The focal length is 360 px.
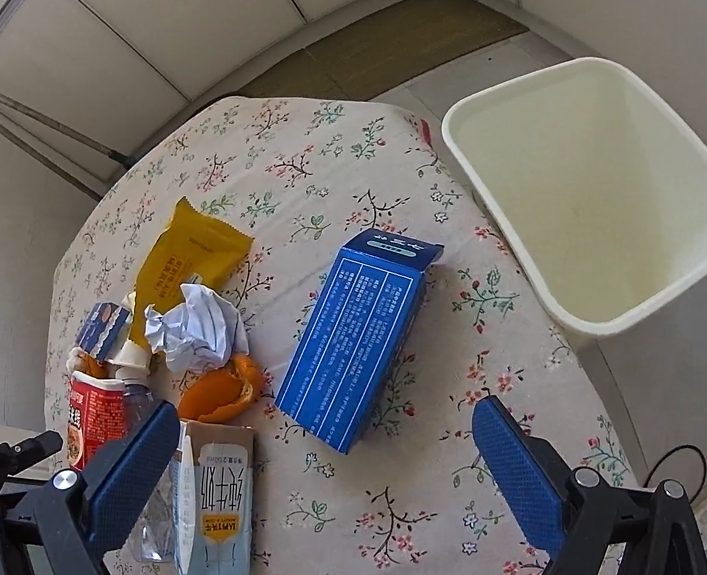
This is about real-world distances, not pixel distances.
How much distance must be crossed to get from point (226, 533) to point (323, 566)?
0.07 metres

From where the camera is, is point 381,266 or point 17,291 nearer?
point 381,266

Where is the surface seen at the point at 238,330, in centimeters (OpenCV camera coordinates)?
(-8.7, 3.2, 26.3)

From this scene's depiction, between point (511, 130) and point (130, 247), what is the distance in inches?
17.71

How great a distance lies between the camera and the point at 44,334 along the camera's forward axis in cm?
55.8

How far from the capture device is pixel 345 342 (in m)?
0.20

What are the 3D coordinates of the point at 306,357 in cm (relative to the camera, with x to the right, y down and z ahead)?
(-2.7, 4.1, 21.0)

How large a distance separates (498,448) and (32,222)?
1.01m

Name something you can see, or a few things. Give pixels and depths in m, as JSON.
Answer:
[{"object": "floral cloth", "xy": [391, 530], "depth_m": 0.189}, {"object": "cream waste bin", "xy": [596, 179], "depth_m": 0.374}, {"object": "larger blue box", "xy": [359, 337], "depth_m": 0.202}, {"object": "milk carton", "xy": [216, 507], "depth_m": 0.197}]

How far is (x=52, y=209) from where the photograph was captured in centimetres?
69.5

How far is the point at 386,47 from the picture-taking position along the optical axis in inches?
30.40

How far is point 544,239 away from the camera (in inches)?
17.04

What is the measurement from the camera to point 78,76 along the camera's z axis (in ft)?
2.07

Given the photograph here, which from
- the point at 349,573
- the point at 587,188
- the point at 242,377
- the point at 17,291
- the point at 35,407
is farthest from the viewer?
the point at 17,291

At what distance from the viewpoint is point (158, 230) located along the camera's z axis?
1.231ft

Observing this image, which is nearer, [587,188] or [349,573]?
[349,573]

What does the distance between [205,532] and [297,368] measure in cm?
13.4

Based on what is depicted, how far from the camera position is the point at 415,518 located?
18.7cm
